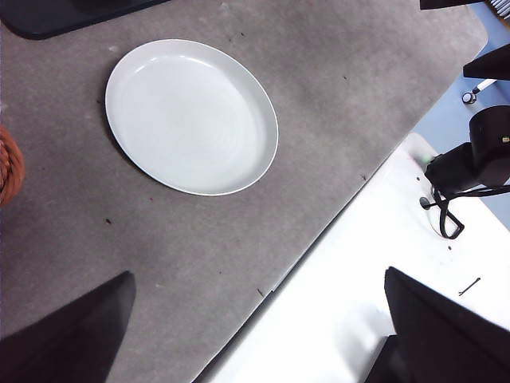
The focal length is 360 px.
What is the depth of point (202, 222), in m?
0.36
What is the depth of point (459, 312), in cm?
8.9
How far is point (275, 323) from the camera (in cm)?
36.0
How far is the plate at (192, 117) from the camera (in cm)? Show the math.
True size ≈ 18.7 cm
Opposite edges: (111, 72), (271, 161)
Apparent size = sqrt((271 - 111)^2 + (161 - 72)^2) = 183 px
Depth = focal length * true size / apparent size = 360 * 18.7 / 183 = 36.8 cm
